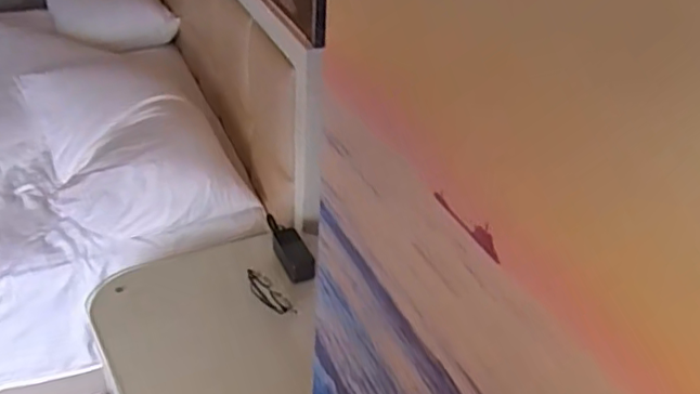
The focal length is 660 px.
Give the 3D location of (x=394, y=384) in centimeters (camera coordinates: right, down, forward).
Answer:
(4.0, 16.9, 59.0)

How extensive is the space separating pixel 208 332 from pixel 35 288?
440 millimetres

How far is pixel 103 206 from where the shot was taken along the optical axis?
1426mm

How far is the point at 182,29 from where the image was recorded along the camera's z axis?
2236mm

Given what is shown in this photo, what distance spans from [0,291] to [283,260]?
61.1cm

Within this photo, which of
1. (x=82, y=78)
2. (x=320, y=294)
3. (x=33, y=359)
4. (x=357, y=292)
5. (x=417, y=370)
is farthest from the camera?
(x=82, y=78)

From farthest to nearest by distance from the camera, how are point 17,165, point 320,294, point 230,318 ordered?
point 17,165
point 230,318
point 320,294

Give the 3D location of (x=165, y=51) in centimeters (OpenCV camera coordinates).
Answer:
(-63.0, -49.7, 223.7)

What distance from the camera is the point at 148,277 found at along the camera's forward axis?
130.8cm

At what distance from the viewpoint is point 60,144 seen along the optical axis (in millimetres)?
1679

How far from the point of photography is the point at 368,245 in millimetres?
599

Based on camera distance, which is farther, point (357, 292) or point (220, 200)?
point (220, 200)

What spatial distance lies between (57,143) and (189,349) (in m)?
0.763

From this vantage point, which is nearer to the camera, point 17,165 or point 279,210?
point 279,210

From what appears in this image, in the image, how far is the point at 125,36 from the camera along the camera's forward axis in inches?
94.17

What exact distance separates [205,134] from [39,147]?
1.504 feet

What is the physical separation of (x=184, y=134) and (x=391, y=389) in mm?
1059

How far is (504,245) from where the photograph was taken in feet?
2.399

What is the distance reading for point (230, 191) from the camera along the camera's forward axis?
59.55 inches

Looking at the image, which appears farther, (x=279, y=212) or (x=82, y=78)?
(x=82, y=78)

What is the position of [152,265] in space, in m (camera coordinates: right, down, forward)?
(-0.404, 0.141, 1.340)

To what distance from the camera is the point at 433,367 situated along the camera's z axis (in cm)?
50.9

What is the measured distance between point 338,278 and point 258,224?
0.872 metres
